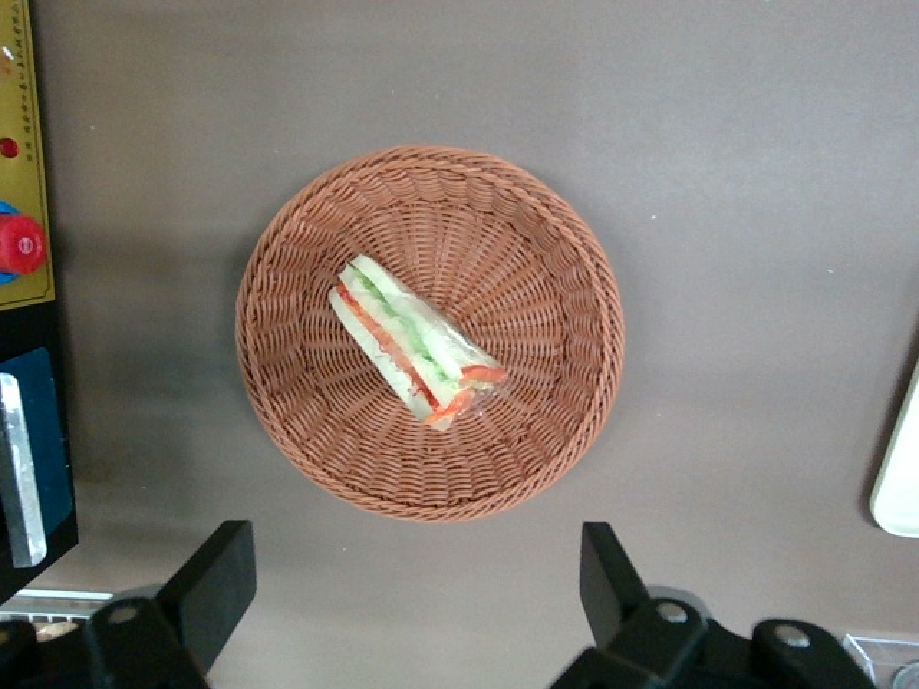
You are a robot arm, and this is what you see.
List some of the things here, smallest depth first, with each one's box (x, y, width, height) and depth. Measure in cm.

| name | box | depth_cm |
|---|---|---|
| wrapped sandwich | [329, 254, 178, 177] | 36.2 |
| brown wicker basket | [237, 146, 388, 375] | 43.7 |

